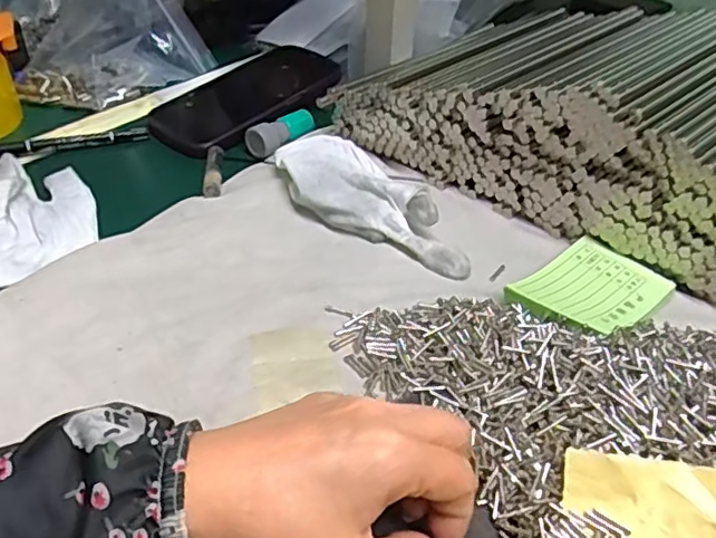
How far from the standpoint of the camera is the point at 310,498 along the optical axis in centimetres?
23.2

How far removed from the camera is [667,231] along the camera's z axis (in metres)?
0.40

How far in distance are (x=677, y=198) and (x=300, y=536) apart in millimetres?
302

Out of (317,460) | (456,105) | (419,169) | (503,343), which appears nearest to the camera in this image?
(317,460)

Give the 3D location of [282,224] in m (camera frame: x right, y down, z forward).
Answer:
(-0.053, -0.031, 0.454)

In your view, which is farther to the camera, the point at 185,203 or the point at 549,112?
the point at 185,203

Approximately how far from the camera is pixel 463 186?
0.49m

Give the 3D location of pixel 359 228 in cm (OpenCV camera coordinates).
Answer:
(0.1, -2.7, 43.9)

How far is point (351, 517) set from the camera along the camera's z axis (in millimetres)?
234

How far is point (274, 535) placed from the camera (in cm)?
22.8

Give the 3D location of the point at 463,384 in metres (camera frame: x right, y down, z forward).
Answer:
(0.055, 0.060, 0.341)

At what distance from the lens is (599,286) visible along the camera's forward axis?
40.6cm

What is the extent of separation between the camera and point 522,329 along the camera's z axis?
355 millimetres

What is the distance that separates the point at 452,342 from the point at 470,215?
14.6 cm

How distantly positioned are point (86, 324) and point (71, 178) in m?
0.15

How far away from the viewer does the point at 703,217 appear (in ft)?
1.27

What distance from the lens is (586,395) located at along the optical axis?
320mm

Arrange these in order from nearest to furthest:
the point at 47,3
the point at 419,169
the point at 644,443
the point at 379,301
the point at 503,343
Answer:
the point at 644,443, the point at 503,343, the point at 379,301, the point at 419,169, the point at 47,3

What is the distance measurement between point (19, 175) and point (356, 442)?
1.131ft

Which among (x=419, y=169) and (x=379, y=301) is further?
(x=419, y=169)

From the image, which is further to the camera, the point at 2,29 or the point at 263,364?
the point at 2,29

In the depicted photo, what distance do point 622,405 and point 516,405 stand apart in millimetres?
50

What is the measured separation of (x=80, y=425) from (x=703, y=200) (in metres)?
0.35
